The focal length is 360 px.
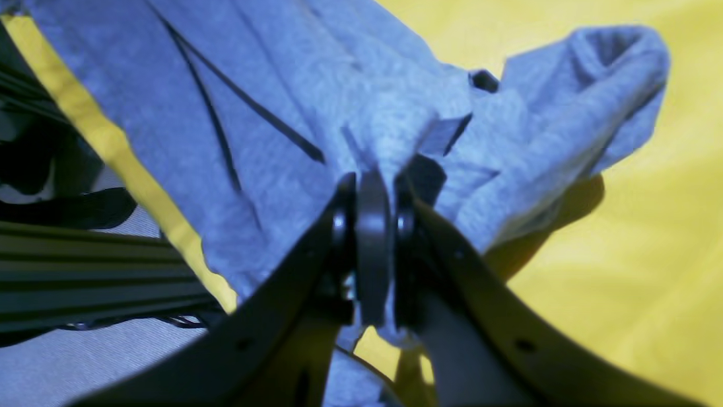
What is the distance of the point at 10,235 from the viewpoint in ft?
0.886

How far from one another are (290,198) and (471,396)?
0.214 m

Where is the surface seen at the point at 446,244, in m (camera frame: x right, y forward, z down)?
(0.020, 0.085, 0.010)

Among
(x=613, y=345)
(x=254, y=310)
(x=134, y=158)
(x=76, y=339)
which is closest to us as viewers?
(x=254, y=310)

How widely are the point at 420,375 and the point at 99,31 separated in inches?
14.90

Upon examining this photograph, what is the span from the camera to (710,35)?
0.242 m

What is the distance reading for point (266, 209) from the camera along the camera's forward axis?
265mm

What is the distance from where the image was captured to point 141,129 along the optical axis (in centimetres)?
29.4

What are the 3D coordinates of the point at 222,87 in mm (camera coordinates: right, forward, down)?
(-107, 290, -89)

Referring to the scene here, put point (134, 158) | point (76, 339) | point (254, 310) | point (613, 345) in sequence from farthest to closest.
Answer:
point (76, 339)
point (134, 158)
point (613, 345)
point (254, 310)

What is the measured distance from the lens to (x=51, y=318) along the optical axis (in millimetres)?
292

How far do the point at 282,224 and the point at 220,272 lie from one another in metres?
0.051

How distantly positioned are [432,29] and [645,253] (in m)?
0.218

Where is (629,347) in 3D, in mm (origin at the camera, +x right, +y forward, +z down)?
(174, 221, 93)

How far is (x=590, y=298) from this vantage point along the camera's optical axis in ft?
0.752

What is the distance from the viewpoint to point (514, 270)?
0.787ft

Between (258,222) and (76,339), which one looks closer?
(258,222)

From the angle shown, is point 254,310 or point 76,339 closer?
point 254,310

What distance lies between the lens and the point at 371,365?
24.4cm

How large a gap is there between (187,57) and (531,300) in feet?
1.049

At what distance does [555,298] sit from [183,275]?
13.89 inches

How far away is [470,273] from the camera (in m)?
0.075

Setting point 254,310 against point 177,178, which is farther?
point 177,178
